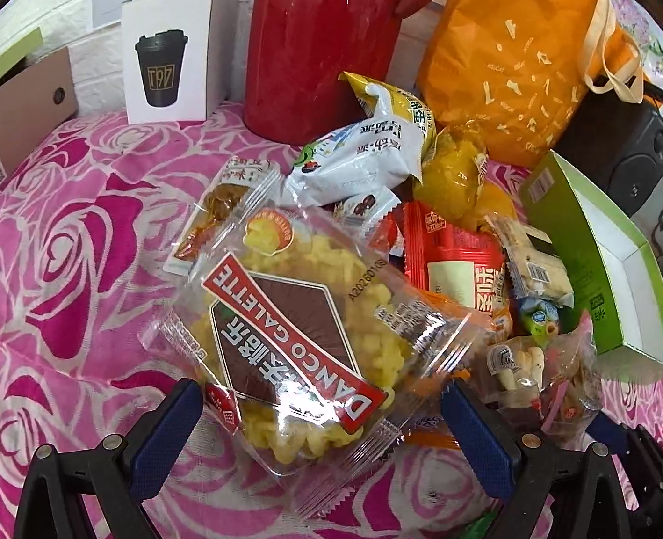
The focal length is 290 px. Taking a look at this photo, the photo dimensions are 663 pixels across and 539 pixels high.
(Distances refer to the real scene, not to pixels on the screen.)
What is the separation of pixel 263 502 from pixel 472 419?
0.09 metres

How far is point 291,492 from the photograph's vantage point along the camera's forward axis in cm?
9.6

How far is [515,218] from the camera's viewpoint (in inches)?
7.81

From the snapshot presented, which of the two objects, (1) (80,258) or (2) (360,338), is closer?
(2) (360,338)

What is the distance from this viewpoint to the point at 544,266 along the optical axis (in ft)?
0.51

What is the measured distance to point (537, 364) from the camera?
10.7cm

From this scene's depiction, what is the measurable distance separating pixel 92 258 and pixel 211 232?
0.267 ft

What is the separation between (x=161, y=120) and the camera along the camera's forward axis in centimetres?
23.0

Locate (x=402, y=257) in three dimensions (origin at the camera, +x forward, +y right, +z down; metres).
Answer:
(0.167, 0.042, -0.008)

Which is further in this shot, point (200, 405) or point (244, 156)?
point (244, 156)

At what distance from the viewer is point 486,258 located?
0.14 metres

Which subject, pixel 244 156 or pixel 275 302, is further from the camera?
pixel 244 156

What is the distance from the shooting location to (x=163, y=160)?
7.41 inches

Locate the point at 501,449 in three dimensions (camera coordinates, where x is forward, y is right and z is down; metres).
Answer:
(0.058, 0.048, 0.048)

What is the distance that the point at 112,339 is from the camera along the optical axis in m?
0.11

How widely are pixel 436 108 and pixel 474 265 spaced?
0.18 metres

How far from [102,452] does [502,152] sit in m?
0.41

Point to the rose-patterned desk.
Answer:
[63,258]
